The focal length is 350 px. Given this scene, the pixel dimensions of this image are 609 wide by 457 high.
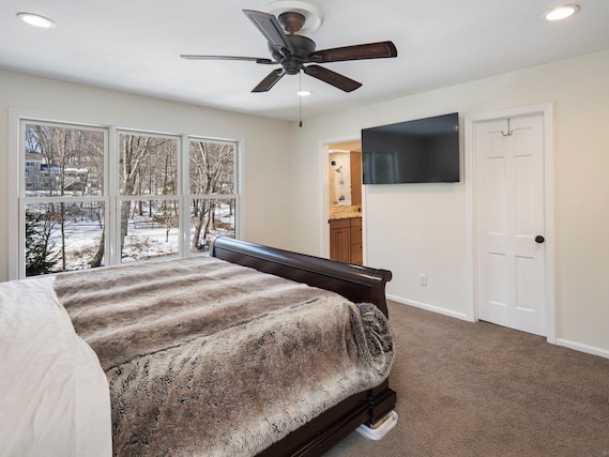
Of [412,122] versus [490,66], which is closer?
[490,66]

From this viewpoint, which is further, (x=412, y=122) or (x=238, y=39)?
(x=412, y=122)

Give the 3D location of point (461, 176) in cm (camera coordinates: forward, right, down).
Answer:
(349, 161, -54)

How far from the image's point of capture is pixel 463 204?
3.50 m

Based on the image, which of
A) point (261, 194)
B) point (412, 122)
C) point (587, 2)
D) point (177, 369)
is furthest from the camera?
point (261, 194)

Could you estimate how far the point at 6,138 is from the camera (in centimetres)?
313

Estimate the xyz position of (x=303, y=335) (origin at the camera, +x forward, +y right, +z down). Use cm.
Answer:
(167, 0, 51)

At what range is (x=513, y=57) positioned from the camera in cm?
275

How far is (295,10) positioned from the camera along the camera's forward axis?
2.01 m

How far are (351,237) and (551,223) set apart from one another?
308cm

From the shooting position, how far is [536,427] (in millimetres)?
1901

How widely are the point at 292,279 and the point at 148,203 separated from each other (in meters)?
2.40

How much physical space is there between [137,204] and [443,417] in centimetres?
364

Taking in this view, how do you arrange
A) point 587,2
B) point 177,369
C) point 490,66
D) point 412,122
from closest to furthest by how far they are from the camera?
point 177,369 < point 587,2 < point 490,66 < point 412,122

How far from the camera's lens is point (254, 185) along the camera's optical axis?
4.90 meters

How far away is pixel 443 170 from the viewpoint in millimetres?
3538

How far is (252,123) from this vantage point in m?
4.85

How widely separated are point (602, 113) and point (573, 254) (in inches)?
44.3

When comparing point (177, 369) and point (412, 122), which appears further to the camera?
point (412, 122)

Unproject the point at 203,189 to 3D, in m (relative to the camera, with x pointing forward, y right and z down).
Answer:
(4.54, -1.30, -0.50)

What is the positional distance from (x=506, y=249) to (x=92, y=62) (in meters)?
4.04

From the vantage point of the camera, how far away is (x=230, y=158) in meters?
4.80

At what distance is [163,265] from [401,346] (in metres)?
2.12
